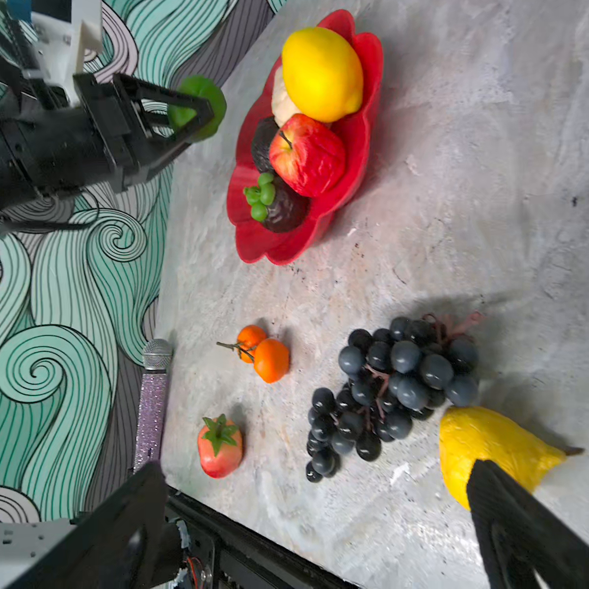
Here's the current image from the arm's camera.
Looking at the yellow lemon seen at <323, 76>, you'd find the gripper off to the left in this shot.
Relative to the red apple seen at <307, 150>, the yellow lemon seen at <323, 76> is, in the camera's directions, 1.4cm to the right, 5.2cm up and 2.0cm back.
